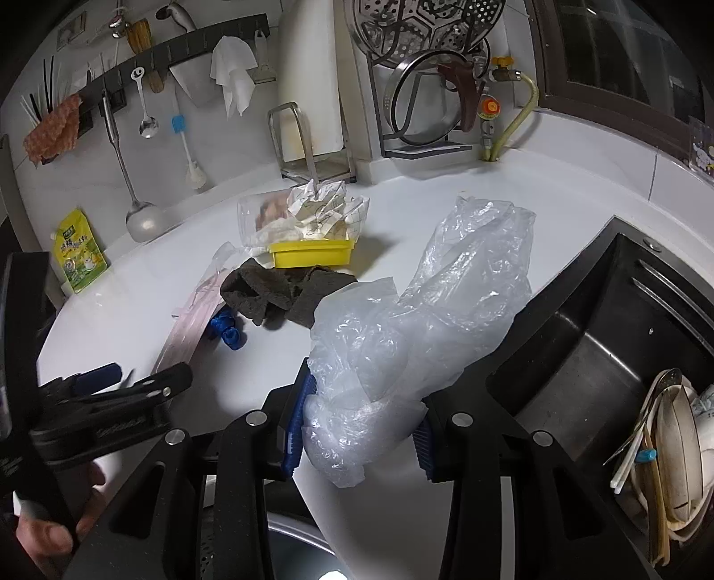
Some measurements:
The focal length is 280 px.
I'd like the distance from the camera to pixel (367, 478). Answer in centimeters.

11.8

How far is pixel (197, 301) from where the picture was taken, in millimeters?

227

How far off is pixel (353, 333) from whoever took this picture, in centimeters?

10.1

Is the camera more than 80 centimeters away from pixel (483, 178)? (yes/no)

no

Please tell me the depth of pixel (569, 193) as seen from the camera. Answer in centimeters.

35.1

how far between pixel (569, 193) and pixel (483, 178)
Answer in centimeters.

16.7

